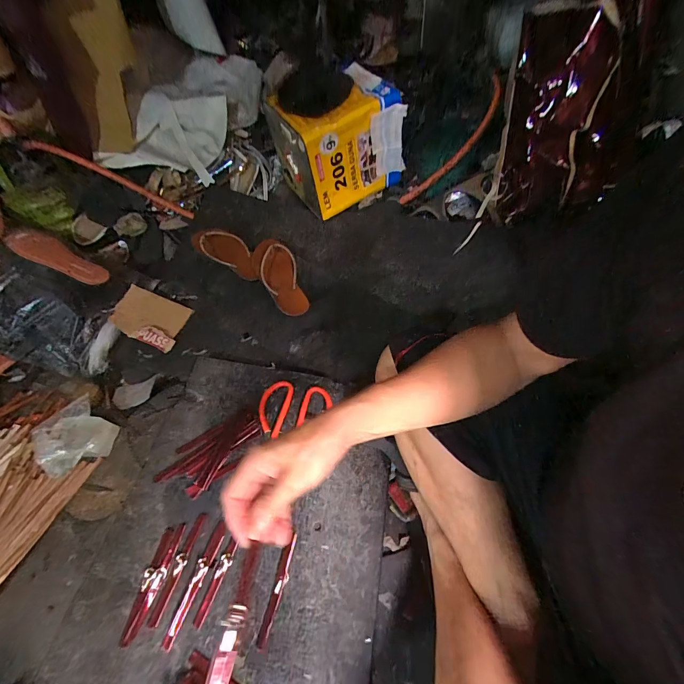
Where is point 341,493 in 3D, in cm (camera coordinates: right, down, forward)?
(-0.1, 24.1, 55.2)

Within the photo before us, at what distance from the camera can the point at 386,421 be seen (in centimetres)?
36.6

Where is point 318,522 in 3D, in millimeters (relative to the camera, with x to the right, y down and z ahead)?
(-36, 276, 530)

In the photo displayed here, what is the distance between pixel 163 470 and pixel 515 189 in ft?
3.27

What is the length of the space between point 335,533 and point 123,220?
0.95 meters

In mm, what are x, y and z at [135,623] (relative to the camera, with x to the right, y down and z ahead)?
(-285, 389, 479)

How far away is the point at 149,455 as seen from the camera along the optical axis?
24.05 inches

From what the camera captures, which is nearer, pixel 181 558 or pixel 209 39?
pixel 181 558

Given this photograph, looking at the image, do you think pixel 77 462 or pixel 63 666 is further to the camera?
pixel 77 462

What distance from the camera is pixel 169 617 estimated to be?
0.48m

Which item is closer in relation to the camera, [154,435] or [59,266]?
[154,435]

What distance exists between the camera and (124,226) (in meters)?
0.94

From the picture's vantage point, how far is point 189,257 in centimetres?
101.0

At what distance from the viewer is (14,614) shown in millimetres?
529

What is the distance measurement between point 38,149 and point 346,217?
0.78 meters

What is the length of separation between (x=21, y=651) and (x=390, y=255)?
37.88 inches

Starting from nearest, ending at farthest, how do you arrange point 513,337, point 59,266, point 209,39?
point 513,337, point 59,266, point 209,39

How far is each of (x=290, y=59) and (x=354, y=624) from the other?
1.35 meters

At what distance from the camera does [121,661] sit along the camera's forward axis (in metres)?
0.46

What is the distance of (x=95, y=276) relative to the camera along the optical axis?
784mm

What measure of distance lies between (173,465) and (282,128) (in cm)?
72.3

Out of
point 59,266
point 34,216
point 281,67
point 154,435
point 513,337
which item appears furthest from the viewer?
point 281,67

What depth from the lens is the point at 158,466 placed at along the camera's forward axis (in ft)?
1.95
